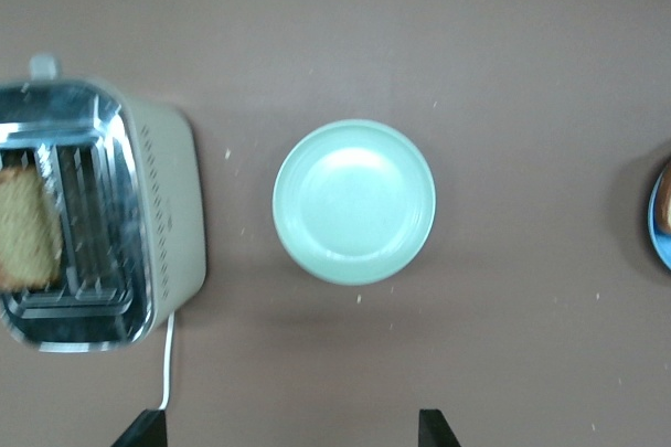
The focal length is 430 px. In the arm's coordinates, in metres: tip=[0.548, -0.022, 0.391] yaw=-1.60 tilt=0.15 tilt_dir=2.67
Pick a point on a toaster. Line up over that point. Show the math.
Toaster: pixel (110, 152)
Spot straight below the gripper: (333, 236)
Offset right in the image ≈ -0.184 m
Offset up in the image ≈ 0.106 m
Image right, in the arm's axes = (cos(yaw), sin(yaw)) = (cos(-1.60), sin(-1.60)) = (-0.029, -1.000)
Image up, in the arm's axes = (-sin(yaw), cos(yaw)) = (1.000, -0.029)
Move = offset right × image right + offset up × image up = -0.184 × (-0.029, -1.000) + 0.106 × (1.000, -0.029) = (0.111, 0.181) m
New position = tip + move = (0.548, -0.022) + (0.111, 0.181) = (0.659, 0.159) m
Distance to move = √(0.111² + 0.181²) = 0.212 m
Already lined up (within 0.02 m)? 0.212 ≥ 0.02, so no
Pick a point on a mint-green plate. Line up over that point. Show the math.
Mint-green plate: pixel (355, 188)
Spot straight below the gripper: (333, 236)
Offset right in the image ≈ 0.028 m
Offset up in the image ≈ 0.061 m
Image right, in the arm's axes = (cos(yaw), sin(yaw)) = (cos(-1.60), sin(-1.60)) = (-0.029, -1.000)
Image up, in the arm's axes = (-sin(yaw), cos(yaw)) = (1.000, -0.029)
Move = offset right × image right + offset up × image up = 0.028 × (-0.029, -1.000) + 0.061 × (1.000, -0.029) = (0.060, -0.030) m
New position = tip + move = (0.548, -0.022) + (0.060, -0.030) = (0.608, -0.052) m
Distance to move = √(0.060² + (-0.030)²) = 0.067 m
Already lined up (within 0.02 m)? 0.067 ≥ 0.02, so no
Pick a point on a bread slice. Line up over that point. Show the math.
Bread slice: pixel (14, 234)
Spot straight below the gripper: (333, 236)
Offset right in the image ≈ -0.266 m
Offset up in the image ≈ 0.039 m
Image right, in the arm's axes = (cos(yaw), sin(yaw)) = (cos(-1.60), sin(-1.60)) = (-0.029, -1.000)
Image up, in the arm's axes = (-sin(yaw), cos(yaw)) = (1.000, -0.029)
Move = offset right × image right + offset up × image up = -0.266 × (-0.029, -1.000) + 0.039 × (1.000, -0.029) = (0.047, 0.265) m
New position = tip + move = (0.548, -0.022) + (0.047, 0.265) = (0.595, 0.243) m
Distance to move = √(0.047² + 0.265²) = 0.269 m
Already lined up (within 0.02 m)? 0.269 ≥ 0.02, so no
